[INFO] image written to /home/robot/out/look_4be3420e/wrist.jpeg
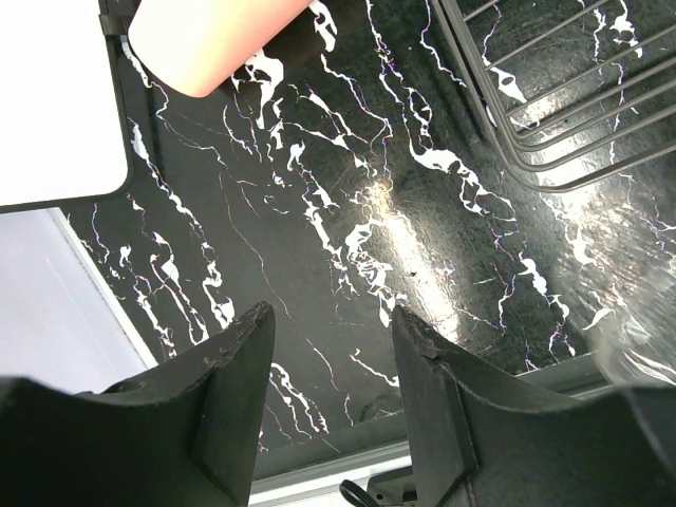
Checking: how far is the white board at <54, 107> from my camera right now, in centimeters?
approximately 28.2 cm
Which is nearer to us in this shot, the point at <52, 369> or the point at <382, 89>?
the point at <382, 89>
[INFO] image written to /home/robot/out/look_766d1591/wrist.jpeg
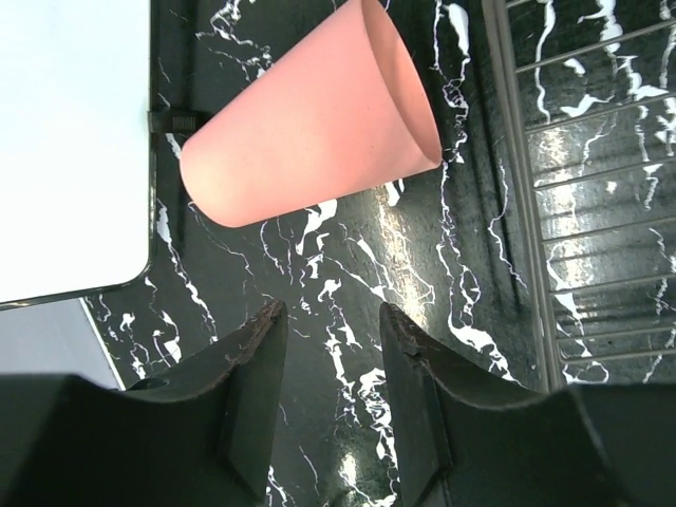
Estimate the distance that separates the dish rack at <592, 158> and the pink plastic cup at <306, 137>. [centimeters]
approximately 16.0 cm
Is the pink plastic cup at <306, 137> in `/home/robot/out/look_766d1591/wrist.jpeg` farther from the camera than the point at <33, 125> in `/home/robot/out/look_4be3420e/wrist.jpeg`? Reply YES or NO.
NO
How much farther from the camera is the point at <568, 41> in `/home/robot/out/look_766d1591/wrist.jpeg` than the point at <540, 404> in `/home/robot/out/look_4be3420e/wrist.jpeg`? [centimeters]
15.1 cm
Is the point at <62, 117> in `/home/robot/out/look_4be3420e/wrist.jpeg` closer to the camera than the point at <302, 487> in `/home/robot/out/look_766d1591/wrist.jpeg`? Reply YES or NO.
YES
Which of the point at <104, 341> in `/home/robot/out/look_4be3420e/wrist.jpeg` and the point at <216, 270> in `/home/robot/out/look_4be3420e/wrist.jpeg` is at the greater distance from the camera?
the point at <104, 341> in `/home/robot/out/look_4be3420e/wrist.jpeg`
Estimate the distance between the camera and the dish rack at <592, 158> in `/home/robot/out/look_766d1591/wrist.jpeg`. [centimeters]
approximately 22.6 cm
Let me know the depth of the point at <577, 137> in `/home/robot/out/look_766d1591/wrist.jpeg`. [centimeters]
approximately 22.5 cm
